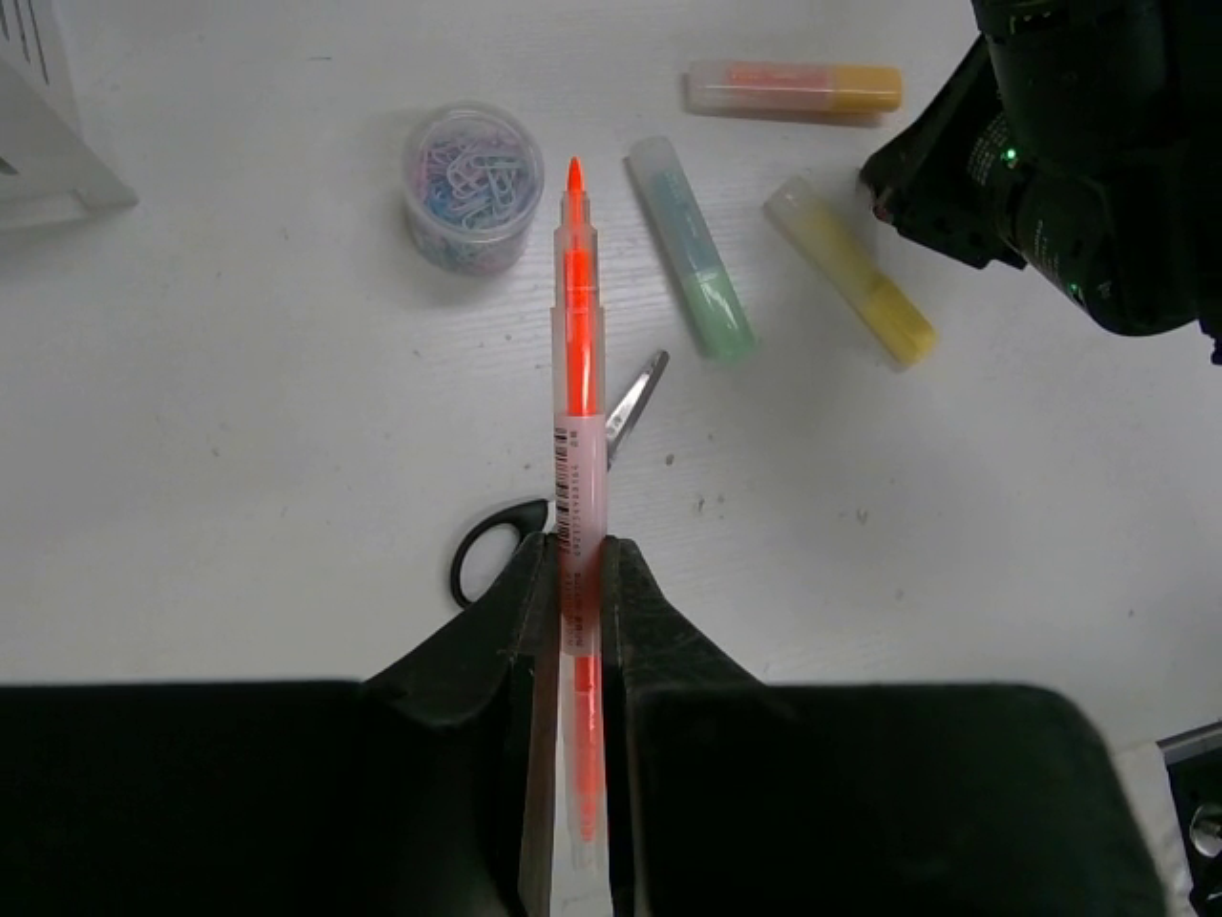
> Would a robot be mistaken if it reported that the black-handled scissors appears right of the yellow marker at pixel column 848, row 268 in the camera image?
yes
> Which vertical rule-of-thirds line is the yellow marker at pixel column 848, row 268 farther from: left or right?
left
